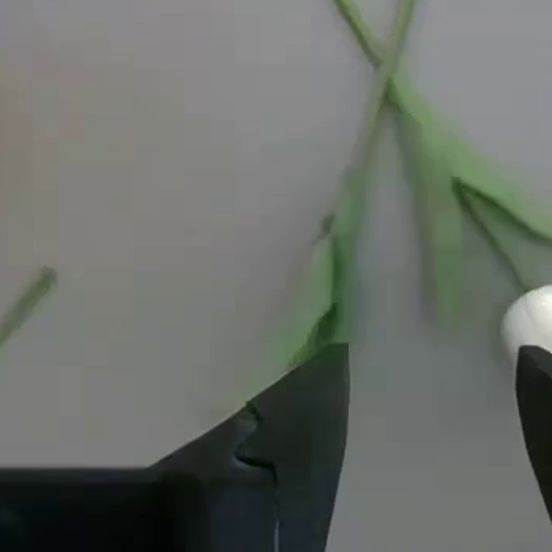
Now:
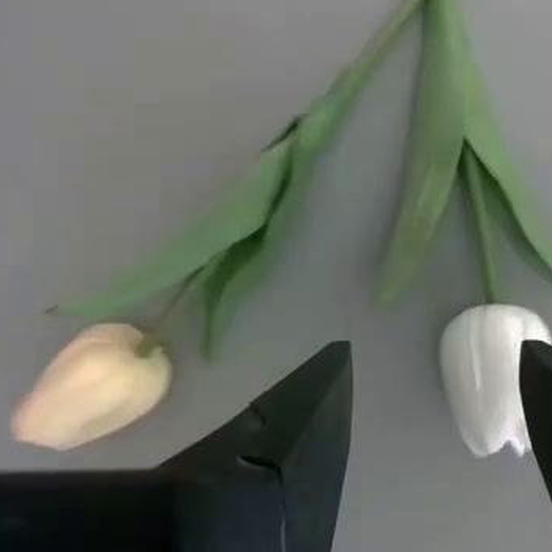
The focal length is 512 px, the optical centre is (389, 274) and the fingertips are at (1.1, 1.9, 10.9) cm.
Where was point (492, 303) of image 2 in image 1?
[528, 291]
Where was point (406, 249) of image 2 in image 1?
[444, 275]
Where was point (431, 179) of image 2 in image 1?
[438, 218]
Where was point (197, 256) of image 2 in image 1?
[297, 338]
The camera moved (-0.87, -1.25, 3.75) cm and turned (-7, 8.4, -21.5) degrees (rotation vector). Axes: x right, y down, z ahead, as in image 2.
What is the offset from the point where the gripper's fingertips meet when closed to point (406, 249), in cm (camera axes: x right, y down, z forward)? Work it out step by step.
Match in image 1: (444, 275)
Lens distortion: small
With the camera's turn undone = (444, 275) rotated by (7, -8.4, 21.5) degrees = (378, 220)
Disparity in y = 220 - 249 = -29 px
Pixels from centre = 220 - 274 = -54 px
Depth = (focal length · move down - pixels from centre · move ahead) / disparity = (512 · (-1.25) - (-54) · 3.75) / (-29) = (-640 - (-202.5)) / (-29) = -437.5 / (-29) = 15.1 cm
Right of the camera = (x - centre x) · depth / focal length = (406 - 389) · 15.1 / 512 = 0.5 cm
Down from the camera = (y - centre y) · depth / focal length = (249 - 274) · 15.1 / 512 = -0.7 cm
Offset = (right, down, depth) - fingertips = (0.5, -0.7, 15.1) - (1.1, 1.9, 10.9) = (-0.6, -2.6, 4.2) cm
Would the fingertips close on that exact spot? no
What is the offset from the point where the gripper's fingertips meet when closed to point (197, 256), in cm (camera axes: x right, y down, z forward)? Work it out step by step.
Match in image 1: (297, 338)
Lens distortion: small
With the camera's turn undone = (297, 338) rotated by (7, -8.4, 21.5) degrees = (213, 224)
Disparity in y = 224 - 256 = -32 px
Pixels from centre = 224 - 274 = -50 px
Depth = (focal length · move down - pixels from centre · move ahead) / disparity = (512 · (-1.25) - (-50) · 3.75) / (-32) = (-640 - (-187.5)) / (-32) = -452.5 / (-32) = 14.1 cm
Right of the camera = (x - centre x) · depth / focal length = (197 - 389) · 14.1 / 512 = -5.3 cm
Down from the camera = (y - centre y) · depth / focal length = (256 - 274) · 14.1 / 512 = -0.5 cm
Offset = (right, down, depth) - fingertips = (-5.3, -0.5, 14.1) - (1.1, 1.9, 10.9) = (-6.4, -2.4, 3.2) cm
Would the fingertips close on that exact spot? no
